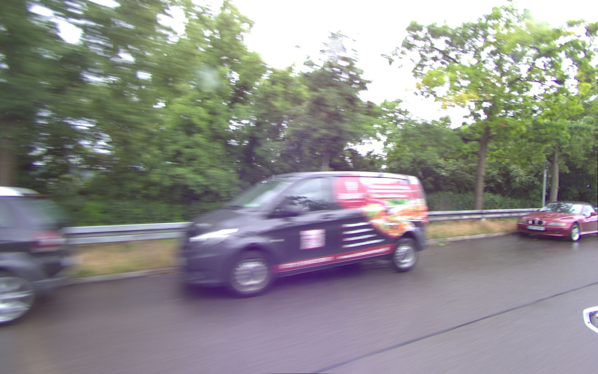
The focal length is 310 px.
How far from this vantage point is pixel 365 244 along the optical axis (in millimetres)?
5801

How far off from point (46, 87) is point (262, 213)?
5.50 meters

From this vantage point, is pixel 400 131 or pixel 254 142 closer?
pixel 400 131

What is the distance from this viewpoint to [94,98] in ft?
19.0

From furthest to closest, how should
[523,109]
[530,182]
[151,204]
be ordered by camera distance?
[530,182], [523,109], [151,204]

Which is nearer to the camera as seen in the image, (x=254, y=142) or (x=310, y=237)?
(x=310, y=237)

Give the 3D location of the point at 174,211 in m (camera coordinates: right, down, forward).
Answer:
(-4.12, 0.70, 10.00)

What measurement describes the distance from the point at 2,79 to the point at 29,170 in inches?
262

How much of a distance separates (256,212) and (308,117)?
452 cm

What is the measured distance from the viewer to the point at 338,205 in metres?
5.35

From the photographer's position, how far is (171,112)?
10.4m

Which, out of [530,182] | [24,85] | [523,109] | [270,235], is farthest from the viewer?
[530,182]

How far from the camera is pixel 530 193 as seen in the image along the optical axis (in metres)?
20.7

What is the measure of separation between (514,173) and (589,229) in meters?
9.54

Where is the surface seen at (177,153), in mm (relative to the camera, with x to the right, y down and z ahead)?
(-4431, -1228, 11008)

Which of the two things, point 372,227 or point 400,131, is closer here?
point 372,227

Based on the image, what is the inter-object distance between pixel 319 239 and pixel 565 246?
8.16 m

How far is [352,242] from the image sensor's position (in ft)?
17.7

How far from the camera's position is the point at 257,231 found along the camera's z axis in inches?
176

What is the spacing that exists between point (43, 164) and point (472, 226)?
1542 centimetres

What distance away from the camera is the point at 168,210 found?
10.0m

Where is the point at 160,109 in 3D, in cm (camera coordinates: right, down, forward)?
(-267, -146, 582)

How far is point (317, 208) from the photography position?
16.6ft
